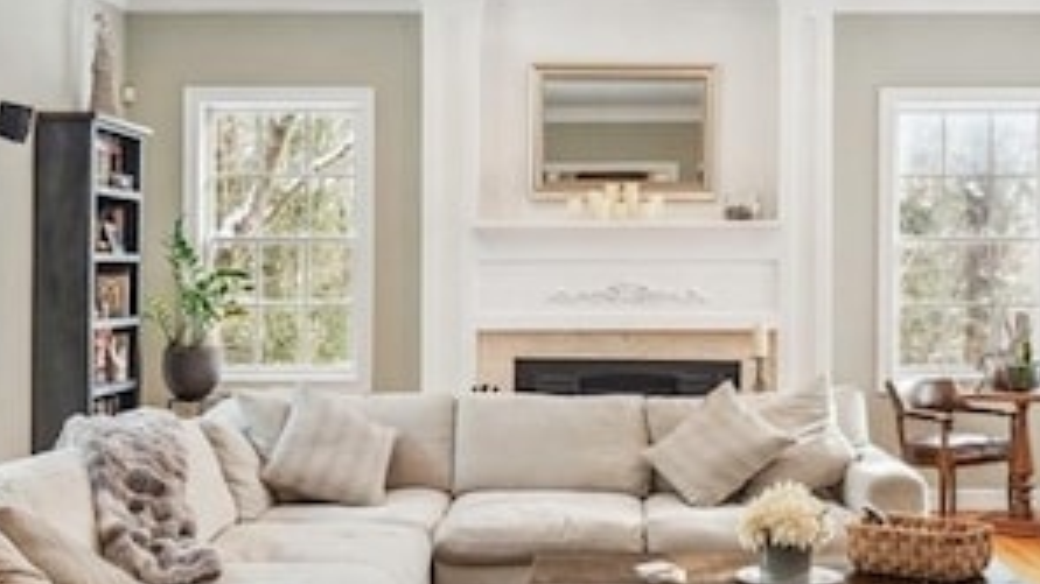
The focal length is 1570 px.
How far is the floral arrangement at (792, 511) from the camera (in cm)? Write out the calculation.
Edges: (739, 522), (835, 522)
Real size ≈ 25.4 cm
Size in pixels = 835 − 739 = 96 px
Depth = focal length × real size / size in pixels = 1570 × 25.4 / 96 = 415.4 cm
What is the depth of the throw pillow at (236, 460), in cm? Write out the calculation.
Edges: (214, 411), (258, 518)
Real size ≈ 39.7 cm
Size in pixels = √((258 − 214)² + (518 − 411)²) = 116 px
Depth = focal length × real size / size in pixels = 1570 × 39.7 / 116 = 537.3 cm
